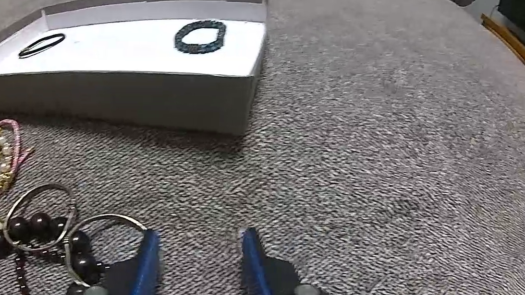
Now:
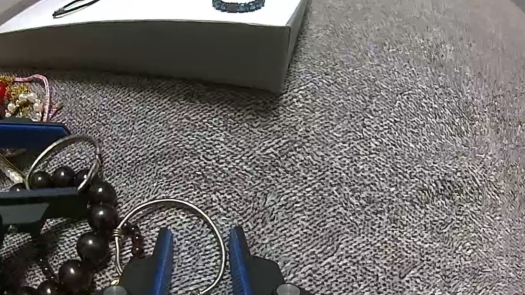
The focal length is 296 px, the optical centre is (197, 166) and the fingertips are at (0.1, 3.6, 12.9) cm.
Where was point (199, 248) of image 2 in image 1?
[181, 283]
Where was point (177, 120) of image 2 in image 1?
[150, 165]
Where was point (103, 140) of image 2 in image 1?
[78, 185]
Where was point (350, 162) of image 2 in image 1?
[312, 193]
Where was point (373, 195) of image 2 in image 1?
[336, 221]
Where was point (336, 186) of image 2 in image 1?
[301, 216]
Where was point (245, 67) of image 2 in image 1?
[211, 115]
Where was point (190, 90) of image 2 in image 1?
[161, 135]
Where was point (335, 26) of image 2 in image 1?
[292, 63]
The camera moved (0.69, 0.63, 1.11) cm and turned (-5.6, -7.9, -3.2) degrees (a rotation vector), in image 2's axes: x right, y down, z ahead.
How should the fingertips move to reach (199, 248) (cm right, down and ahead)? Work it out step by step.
In image 1: (181, 283)
Lens distortion: too large to triangulate
Depth ≈ 12.2 cm
Right of the camera = (x − centre x) × depth ÷ focal length = (199 − 197) × 12.2 ÷ 296 = 0.1 cm
Down from the camera = (y − centre y) × depth ÷ focal length = (248 − 166) × 12.2 ÷ 296 = 3.4 cm
Offset = (right, down, depth) − fingertips = (0.1, 3.4, 12.2) − (0.1, 3.6, 12.9) = (0.0, -0.2, -0.7) cm
Between the fingers? yes
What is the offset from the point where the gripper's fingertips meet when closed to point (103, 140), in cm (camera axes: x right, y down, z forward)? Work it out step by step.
In image 1: (78, 185)
Lens distortion: too large to triangulate
Depth ≈ 15.6 cm
Right of the camera ≈ -5.2 cm
Down from the camera ≈ -1.4 cm
Offset = (right, down, depth) − fingertips = (-5.2, -1.4, 15.6) − (0.1, 3.6, 12.9) = (-5.3, -5.0, 2.7) cm
Between the fingers? no
